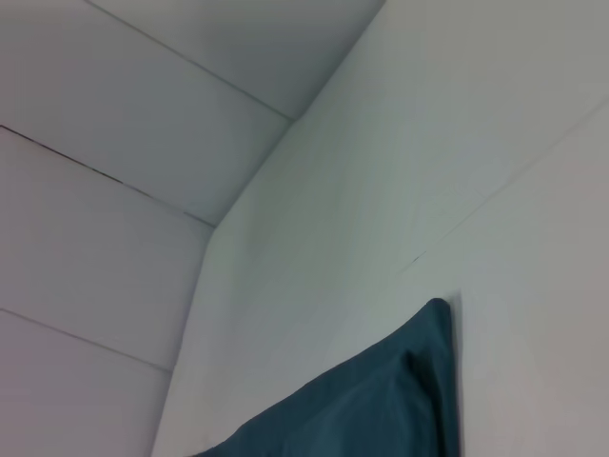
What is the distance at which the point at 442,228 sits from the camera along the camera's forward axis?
0.498 meters

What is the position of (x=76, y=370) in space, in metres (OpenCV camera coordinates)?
(-0.420, 0.252, 1.047)

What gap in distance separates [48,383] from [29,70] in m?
0.579

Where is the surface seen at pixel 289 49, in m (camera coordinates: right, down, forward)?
(-0.037, -0.326, 1.043)

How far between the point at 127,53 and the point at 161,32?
8.3 centimetres

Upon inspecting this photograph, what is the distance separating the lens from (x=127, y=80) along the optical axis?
1106 millimetres

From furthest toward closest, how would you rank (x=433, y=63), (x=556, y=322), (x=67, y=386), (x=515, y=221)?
1. (x=67, y=386)
2. (x=433, y=63)
3. (x=515, y=221)
4. (x=556, y=322)

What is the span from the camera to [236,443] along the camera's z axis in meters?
0.687

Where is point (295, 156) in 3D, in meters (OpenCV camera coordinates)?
(-0.027, -0.134, 1.039)

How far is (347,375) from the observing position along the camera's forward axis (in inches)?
20.73

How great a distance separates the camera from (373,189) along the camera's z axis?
66.4 centimetres

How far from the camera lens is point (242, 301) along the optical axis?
3.062 feet

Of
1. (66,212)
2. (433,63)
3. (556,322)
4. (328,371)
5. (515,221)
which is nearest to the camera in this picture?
(556,322)

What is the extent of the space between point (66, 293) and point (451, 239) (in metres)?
0.872

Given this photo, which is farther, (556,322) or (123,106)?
(123,106)

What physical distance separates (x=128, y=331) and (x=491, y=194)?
0.879m

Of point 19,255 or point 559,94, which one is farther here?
point 19,255

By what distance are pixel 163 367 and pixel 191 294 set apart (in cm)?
18.7

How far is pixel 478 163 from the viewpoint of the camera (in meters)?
0.493

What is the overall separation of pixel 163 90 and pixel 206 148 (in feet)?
0.503

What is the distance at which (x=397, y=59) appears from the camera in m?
0.791

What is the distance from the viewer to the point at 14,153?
47.38 inches

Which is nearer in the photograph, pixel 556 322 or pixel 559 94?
pixel 556 322
